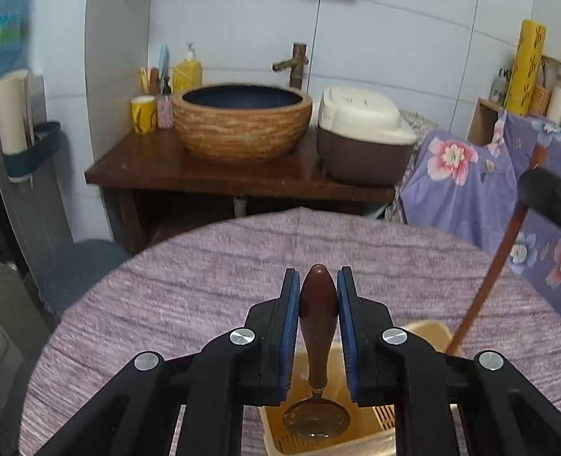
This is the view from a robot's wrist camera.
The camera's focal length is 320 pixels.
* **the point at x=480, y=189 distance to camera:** 67 cm
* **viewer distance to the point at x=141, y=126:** 90 cm
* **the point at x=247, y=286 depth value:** 44 cm
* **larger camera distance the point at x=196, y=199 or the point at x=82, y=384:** The point at x=196, y=199
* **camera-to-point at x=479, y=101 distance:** 99 cm
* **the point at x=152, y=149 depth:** 82 cm
